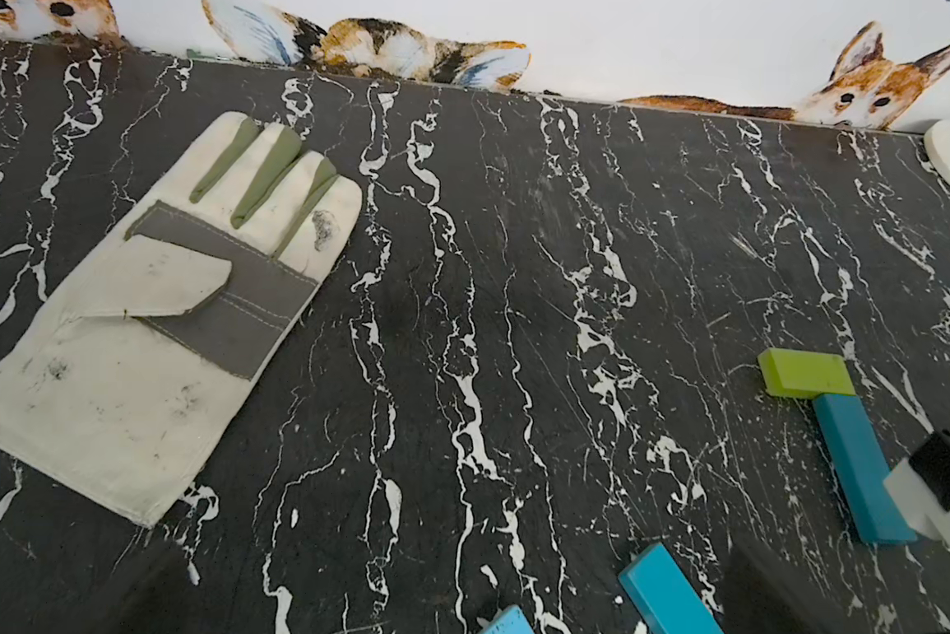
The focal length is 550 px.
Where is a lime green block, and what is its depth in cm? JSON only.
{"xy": [800, 374], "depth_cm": 39.8}
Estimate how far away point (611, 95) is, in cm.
57.1
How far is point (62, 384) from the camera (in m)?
0.304
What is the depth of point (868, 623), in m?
0.328
